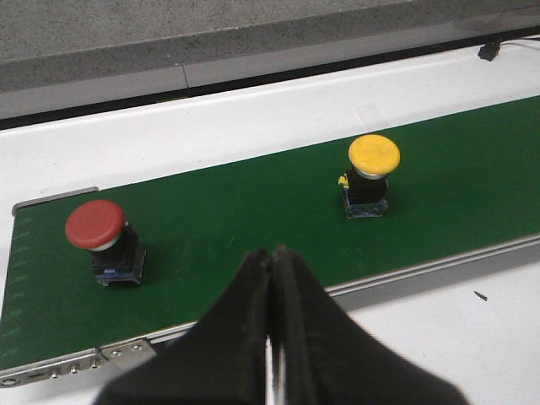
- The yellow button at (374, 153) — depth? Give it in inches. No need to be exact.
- That's 13in.
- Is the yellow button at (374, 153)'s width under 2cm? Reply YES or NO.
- NO
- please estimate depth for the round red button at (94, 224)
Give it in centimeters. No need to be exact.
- Close to 29cm.
